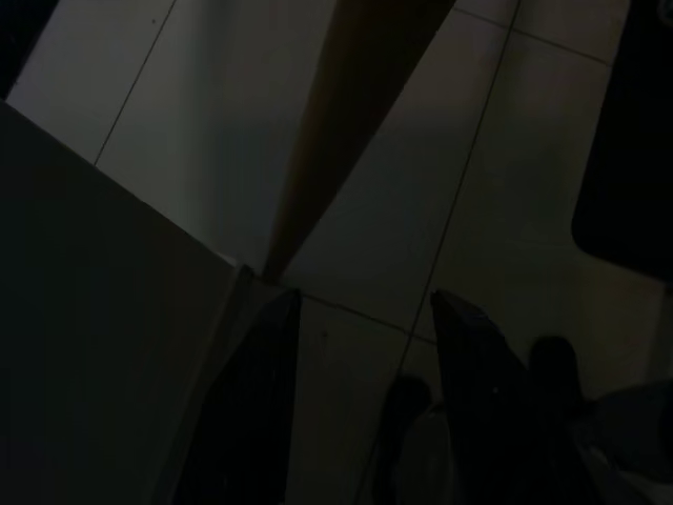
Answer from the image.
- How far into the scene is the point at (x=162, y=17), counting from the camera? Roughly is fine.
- I'd say 0.76m.
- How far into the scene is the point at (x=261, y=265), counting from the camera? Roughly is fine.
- I'd say 0.68m.
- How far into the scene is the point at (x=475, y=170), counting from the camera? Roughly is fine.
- I'd say 0.72m.
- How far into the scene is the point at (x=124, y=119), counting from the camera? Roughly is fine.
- I'd say 0.73m.
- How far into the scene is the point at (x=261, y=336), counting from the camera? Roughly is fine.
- I'd say 0.08m.
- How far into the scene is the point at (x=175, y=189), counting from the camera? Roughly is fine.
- I'd say 0.71m.
